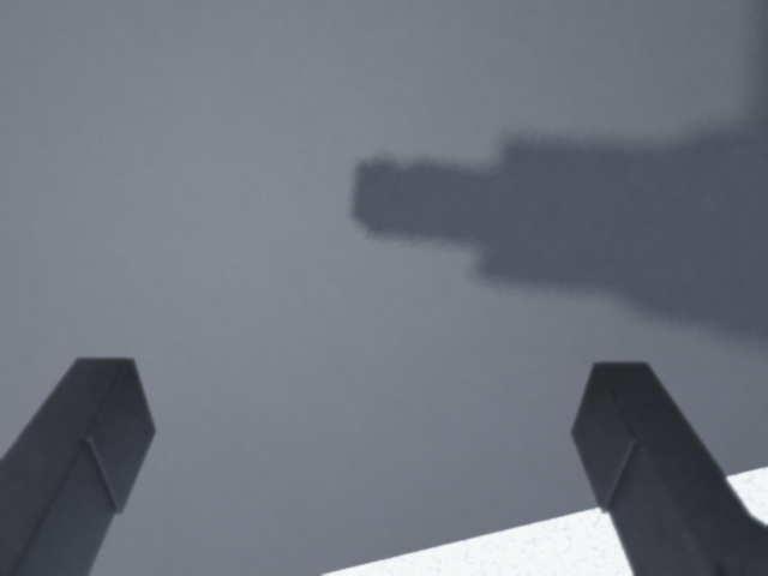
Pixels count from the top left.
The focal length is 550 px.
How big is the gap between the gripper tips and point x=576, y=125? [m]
0.125 meters

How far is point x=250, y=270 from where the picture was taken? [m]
0.215 meters

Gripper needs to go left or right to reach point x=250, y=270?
Left

